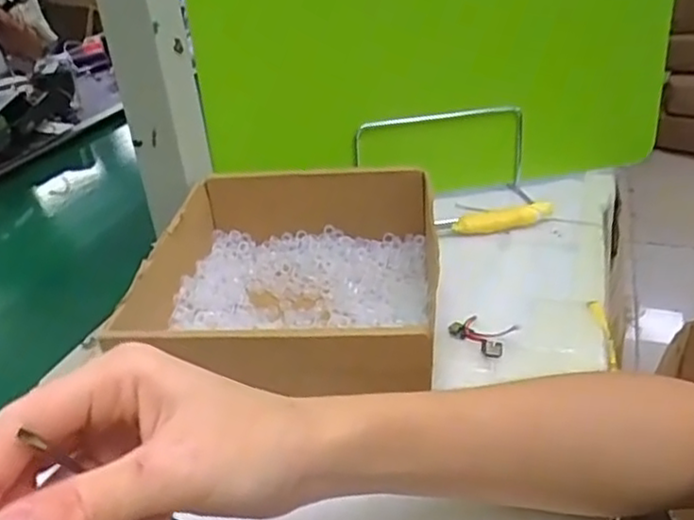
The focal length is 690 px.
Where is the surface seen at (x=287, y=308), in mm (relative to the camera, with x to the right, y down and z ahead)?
(-41, 33, 477)

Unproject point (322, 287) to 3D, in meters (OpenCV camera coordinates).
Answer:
(-0.017, 0.019, 0.489)

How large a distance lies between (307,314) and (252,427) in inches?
9.35

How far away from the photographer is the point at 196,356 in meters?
0.345

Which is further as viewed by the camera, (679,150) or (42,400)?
(679,150)

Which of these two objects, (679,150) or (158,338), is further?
(679,150)

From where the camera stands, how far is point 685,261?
173.8 cm

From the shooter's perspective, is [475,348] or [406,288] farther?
[406,288]

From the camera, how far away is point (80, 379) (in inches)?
8.63

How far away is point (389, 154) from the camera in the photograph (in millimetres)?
600

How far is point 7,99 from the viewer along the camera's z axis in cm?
91.7

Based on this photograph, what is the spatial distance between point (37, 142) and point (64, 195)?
13.4 cm

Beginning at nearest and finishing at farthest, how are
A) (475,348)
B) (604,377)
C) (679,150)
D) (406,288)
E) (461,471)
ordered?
(461,471), (604,377), (475,348), (406,288), (679,150)

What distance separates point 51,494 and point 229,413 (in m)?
0.056

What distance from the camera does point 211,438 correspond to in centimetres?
21.4

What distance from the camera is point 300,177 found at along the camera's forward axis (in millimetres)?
508

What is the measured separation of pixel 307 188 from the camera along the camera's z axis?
51.4cm

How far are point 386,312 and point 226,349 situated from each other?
0.441ft

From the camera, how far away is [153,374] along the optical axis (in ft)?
0.736

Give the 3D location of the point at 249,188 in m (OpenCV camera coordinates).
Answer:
(-0.073, -0.054, 0.520)

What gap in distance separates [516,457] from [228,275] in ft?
0.917

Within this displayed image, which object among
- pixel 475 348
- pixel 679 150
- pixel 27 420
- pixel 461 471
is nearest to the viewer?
pixel 27 420

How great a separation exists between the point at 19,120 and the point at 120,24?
0.513 metres
